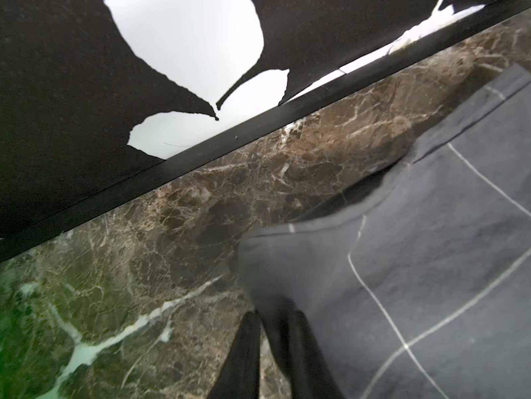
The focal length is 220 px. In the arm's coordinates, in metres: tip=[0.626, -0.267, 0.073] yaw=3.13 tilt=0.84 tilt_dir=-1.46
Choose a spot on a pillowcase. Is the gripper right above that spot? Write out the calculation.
Pillowcase: at (462, 258)
Going straight down, the gripper lands at: (287, 311)
Gap right in the picture ≈ 0.091 m
Gap up in the picture ≈ 0.025 m
Picture right, in the arm's axes = (cos(yaw), sin(yaw)) = (cos(3.13), sin(3.13)) = (-1.000, 0.012)
Picture up, in the arm's axes = (-sin(yaw), cos(yaw)) = (-0.012, -1.000)
Move = gap right × picture right + gap up × picture up = 0.091 × (-1.000, 0.012) + 0.025 × (-0.012, -1.000) = (-0.091, -0.024) m
Goal = tip + move = (0.626, -0.267) + (-0.091, -0.024) = (0.535, -0.291) m
Length of the move = √((-0.091)² + (-0.024)²) = 0.094 m
Lined up (within 0.02 m)? 0.094 ≥ 0.02, so no
